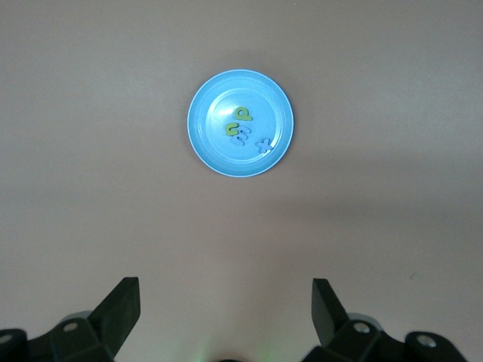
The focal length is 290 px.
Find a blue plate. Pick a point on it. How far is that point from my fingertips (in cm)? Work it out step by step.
Where the fingertips would meet: pixel (225, 294), depth ≈ 16.4 cm
Blue plate: pixel (218, 151), depth ≈ 57.8 cm
Ahead = object depth − fingertip depth = 57.8 − 16.4 = 41.4 cm
Right of the fingertips ≈ -4.0 cm
Down from the fingertips ≈ -12.7 cm
Total distance = √(ahead² + right² + down²) = √(41.4² + (-4.0)² + (-12.7)²) = 43.5 cm
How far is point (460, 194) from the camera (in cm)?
58.7
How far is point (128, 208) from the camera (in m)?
0.617
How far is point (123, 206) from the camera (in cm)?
61.7
